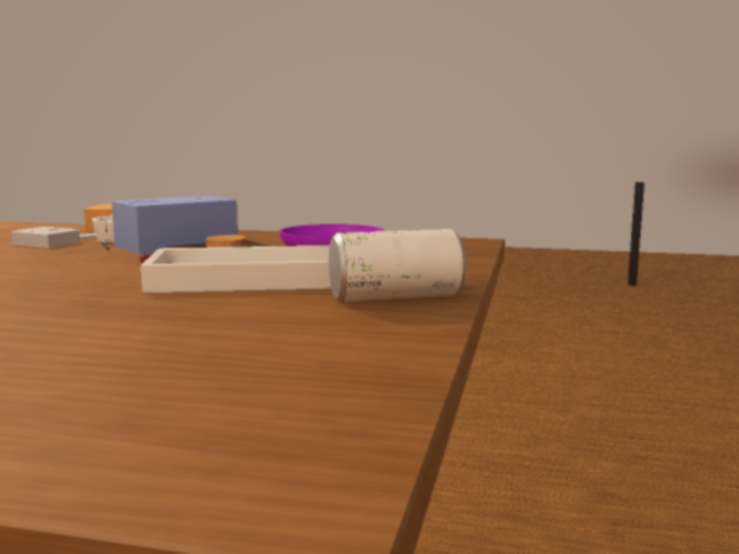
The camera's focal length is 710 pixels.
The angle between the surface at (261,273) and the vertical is 0 degrees.
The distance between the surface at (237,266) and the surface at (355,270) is 14.7 centimetres.
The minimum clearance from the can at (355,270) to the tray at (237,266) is 2.7 centimetres.
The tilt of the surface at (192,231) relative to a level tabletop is 90 degrees.
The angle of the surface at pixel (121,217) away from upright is 0 degrees.
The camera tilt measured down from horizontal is 11 degrees.
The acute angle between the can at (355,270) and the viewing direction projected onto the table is 75 degrees.
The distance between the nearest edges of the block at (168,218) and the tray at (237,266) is 14.0 centimetres.
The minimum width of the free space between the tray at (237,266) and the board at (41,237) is 27.2 centimetres.
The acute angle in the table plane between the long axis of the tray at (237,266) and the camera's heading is 83 degrees.
